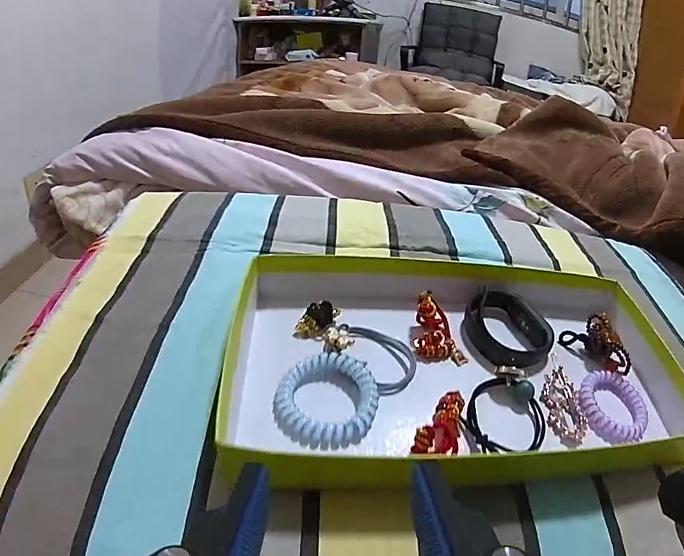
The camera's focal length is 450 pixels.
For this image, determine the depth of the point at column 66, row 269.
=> About 123.9 cm
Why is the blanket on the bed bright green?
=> The blanket on the bed is not bright green; it is mostly brown with some cream and tan areas.
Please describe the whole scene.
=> A shallow box with a lime-green rim and a white inside sits on a striped cloth, holding coiled hair ties, red braided pieces, a black wristband and other small accessories. Behind it is a bed with a rumpled brown blanket, and farther back there are a dark chair, a shelf with items on it and a curtain. Two gripper fingers show at the bottom edge.
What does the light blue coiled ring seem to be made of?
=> It seems to be made of smooth, flexible plastic.
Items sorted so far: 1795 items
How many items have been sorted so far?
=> 1795 items have been sorted so far.
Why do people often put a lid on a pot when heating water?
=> A lid keeps heat and steam in, so the water heats up faster.
